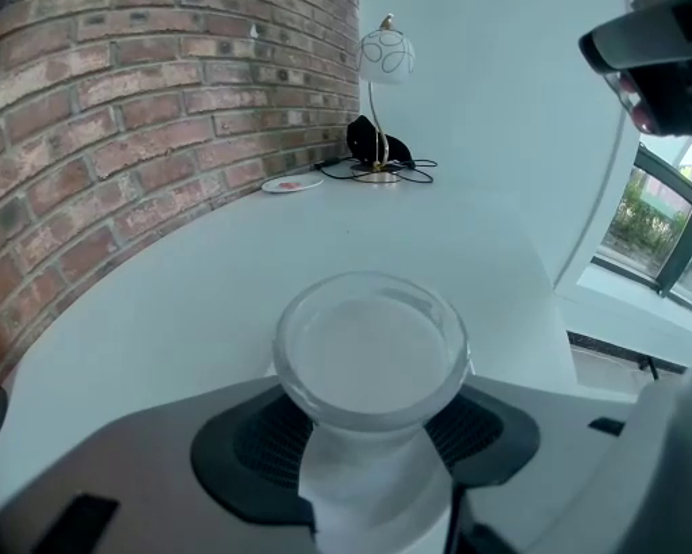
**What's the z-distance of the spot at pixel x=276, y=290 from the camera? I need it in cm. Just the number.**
21

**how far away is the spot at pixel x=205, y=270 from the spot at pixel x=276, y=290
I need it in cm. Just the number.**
12

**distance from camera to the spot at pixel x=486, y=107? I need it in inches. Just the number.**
19

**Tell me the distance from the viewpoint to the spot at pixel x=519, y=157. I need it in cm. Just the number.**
52

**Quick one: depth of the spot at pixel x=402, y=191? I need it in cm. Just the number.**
43

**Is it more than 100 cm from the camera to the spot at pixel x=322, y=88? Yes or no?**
No

